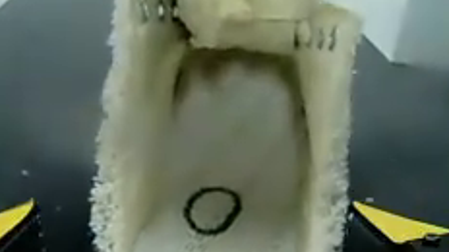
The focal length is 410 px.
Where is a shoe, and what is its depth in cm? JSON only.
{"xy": [225, 169], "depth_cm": 19.7}
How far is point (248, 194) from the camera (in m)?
0.181
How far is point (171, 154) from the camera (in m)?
0.202
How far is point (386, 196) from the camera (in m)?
0.200
